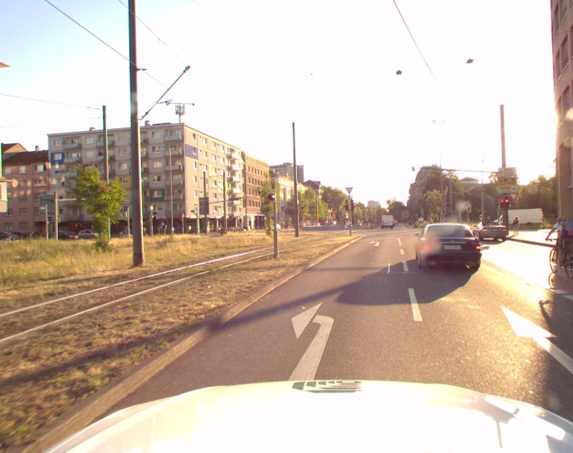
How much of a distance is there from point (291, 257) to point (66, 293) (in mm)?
8627

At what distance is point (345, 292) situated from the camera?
8.86 m

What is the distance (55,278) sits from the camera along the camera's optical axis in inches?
523

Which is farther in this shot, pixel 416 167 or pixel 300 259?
pixel 416 167

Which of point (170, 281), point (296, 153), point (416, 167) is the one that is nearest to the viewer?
point (170, 281)

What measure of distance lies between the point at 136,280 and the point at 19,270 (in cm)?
378

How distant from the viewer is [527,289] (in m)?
8.72

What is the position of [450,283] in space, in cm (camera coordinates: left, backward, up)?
(-404, -994, -135)

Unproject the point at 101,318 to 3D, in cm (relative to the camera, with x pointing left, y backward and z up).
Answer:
(288, -697, -143)

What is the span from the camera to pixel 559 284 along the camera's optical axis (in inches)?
363

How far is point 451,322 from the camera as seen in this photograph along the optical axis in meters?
6.25

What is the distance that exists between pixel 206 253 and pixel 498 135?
28.5 meters

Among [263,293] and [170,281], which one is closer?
[263,293]

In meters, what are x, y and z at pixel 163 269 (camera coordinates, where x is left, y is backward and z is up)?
(4.15, -14.97, -1.44)

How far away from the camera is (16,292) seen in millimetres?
10436

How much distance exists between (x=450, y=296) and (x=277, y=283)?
3.90 metres

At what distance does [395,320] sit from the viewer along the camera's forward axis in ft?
20.7

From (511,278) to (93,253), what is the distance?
19927mm

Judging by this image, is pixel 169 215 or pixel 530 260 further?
pixel 169 215

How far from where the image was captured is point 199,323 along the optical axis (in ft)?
19.8

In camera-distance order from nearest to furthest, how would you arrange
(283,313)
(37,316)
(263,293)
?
(283,313), (37,316), (263,293)

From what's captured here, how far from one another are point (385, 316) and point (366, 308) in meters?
0.74

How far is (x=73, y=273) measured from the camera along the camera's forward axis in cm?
1418
